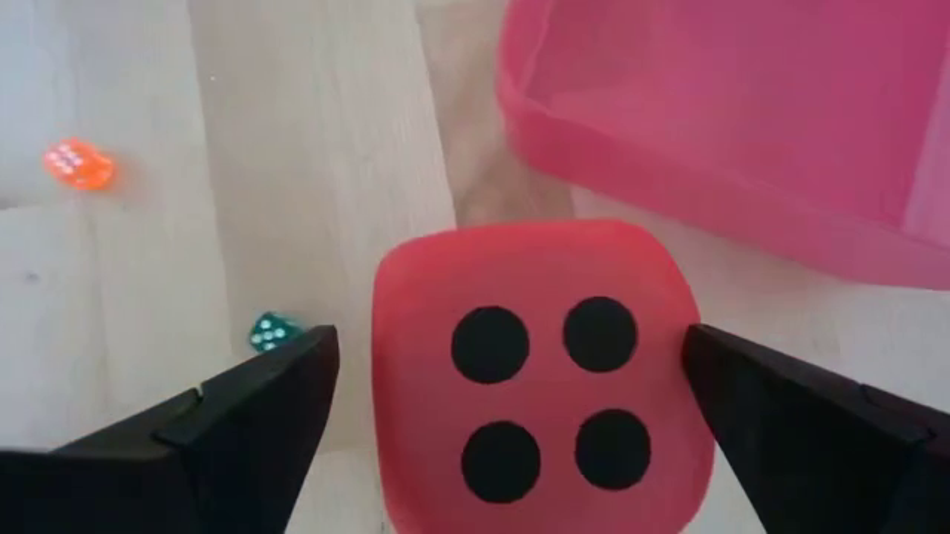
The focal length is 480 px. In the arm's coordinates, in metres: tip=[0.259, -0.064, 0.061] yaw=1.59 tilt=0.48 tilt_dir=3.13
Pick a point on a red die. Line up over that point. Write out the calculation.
Red die: pixel (545, 438)
Going straight down, the gripper lands at: (519, 347)
Offset right in the picture ≈ 0.006 m
Offset up in the picture ≈ -0.019 m
Picture right, in the arm's axes = (cos(yaw), sin(yaw)) = (cos(1.59), sin(1.59)) = (-0.019, 1.000)
Picture up, in the arm's axes = (-sin(yaw), cos(yaw)) = (-1.000, -0.019)
Move = offset right × picture right + offset up × picture up = 0.006 × (-0.019, 1.000) + (-0.019) × (-1.000, -0.019) = (0.019, 0.006) m
Target = tip + move = (0.259, -0.064) + (0.019, 0.006) = (0.278, -0.058) m
Length of the move = √(0.019² + 0.006²) = 0.01992 m
Lined up before moving (within 0.02 m)? 0.01992 < 0.02, so yes
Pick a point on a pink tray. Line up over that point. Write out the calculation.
Pink tray: pixel (747, 113)
Going straight down, the gripper lands at: (519, 347)
Offset right in the picture ≈ 0.103 m
Offset up in the picture ≈ 0.091 m
Picture right, in the arm's axes = (cos(yaw), sin(yaw)) = (cos(1.59), sin(1.59)) = (-0.019, 1.000)
Picture up, in the arm's axes = (-sin(yaw), cos(yaw)) = (-1.000, -0.019)
Move = offset right × picture right + offset up × picture up = 0.103 × (-0.019, 1.000) + 0.091 × (-1.000, -0.019) = (-0.093, 0.101) m
Target = tip + move = (0.259, -0.064) + (-0.093, 0.101) = (0.166, 0.037) m
Length of the move = √((-0.093)² + 0.101²) = 0.137 m
Lined up before moving (within 0.02 m)? 0.137 ≥ 0.02, so no
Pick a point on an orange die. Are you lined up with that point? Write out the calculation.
Orange die: pixel (74, 160)
Going straight down, the gripper lands at: (519, 347)
Offset right in the picture ≈ -0.157 m
Offset up in the picture ≈ 0.065 m
Picture right, in the arm's axes = (cos(yaw), sin(yaw)) = (cos(1.59), sin(1.59)) = (-0.019, 1.000)
Picture up, in the arm's axes = (-sin(yaw), cos(yaw)) = (-1.000, -0.019)
Move = offset right × picture right + offset up × picture up = -0.157 × (-0.019, 1.000) + 0.065 × (-1.000, -0.019) = (-0.062, -0.158) m
Target = tip + move = (0.259, -0.064) + (-0.062, -0.158) = (0.197, -0.222) m
Length of the move = √((-0.062)² + (-0.158)²) = 0.170 m
Lined up (within 0.02 m)? 0.170 ≥ 0.02, so no
